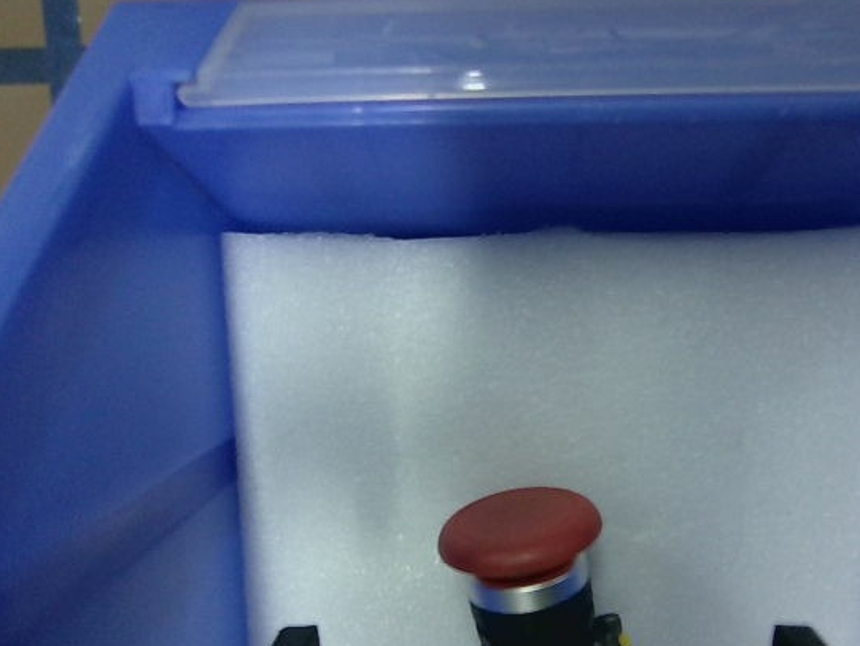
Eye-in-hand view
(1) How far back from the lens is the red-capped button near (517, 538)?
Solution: 162 mm
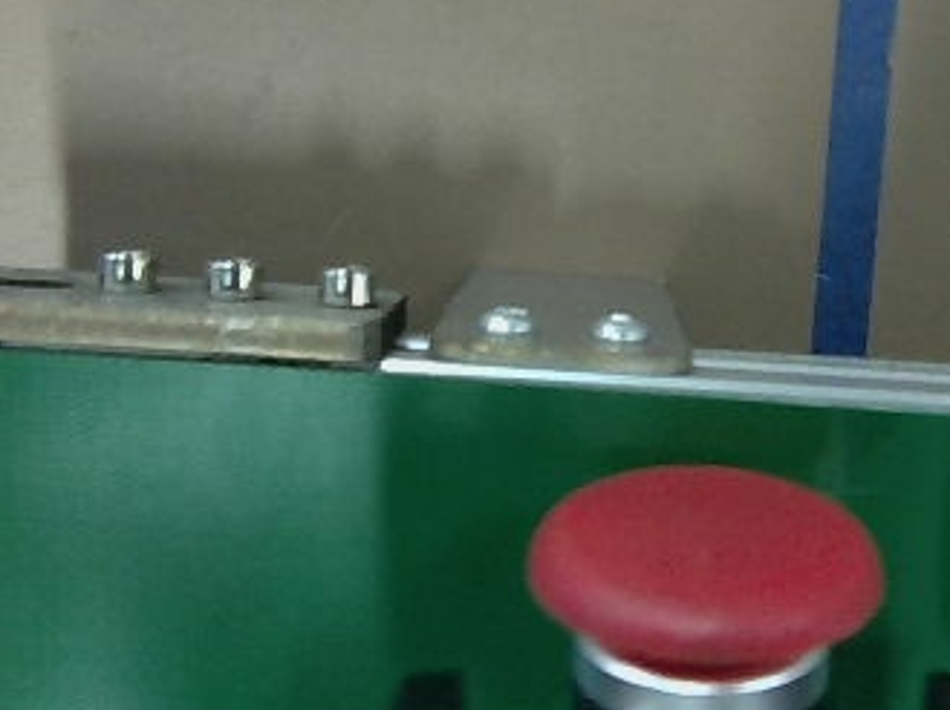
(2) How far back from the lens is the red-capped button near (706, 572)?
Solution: 150 mm
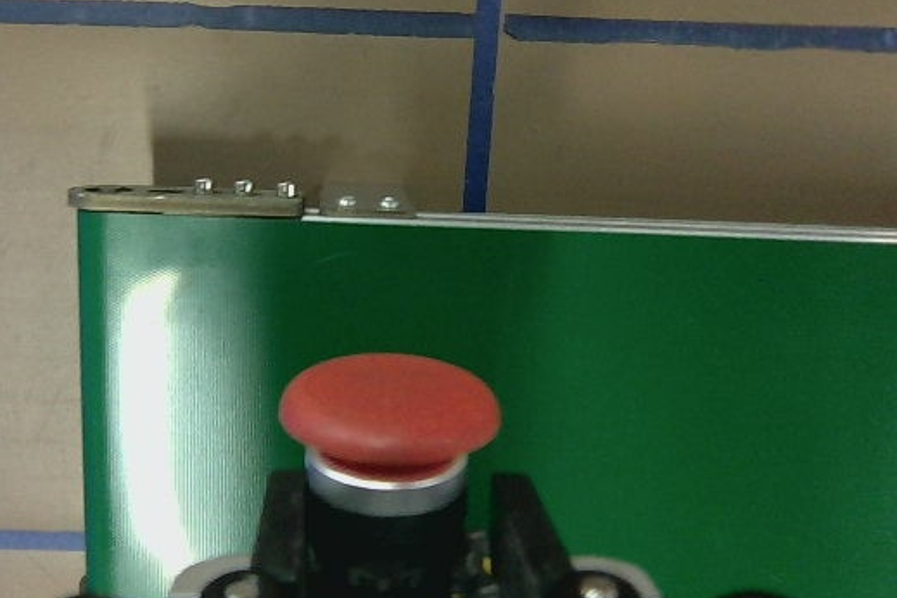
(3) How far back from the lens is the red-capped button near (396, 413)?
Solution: 137 mm
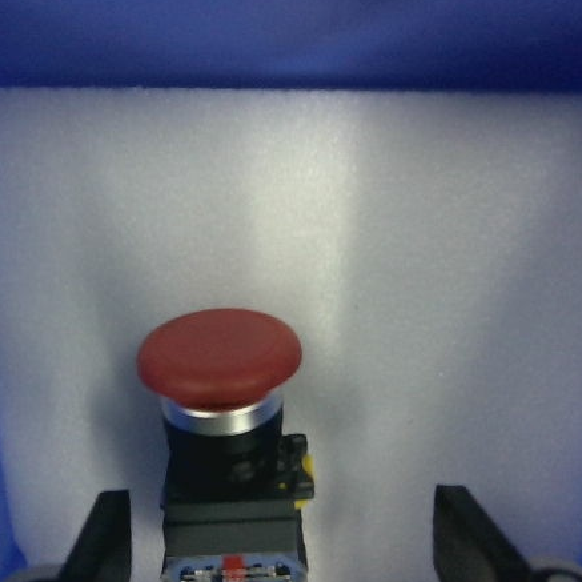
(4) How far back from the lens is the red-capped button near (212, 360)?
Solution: 143 mm
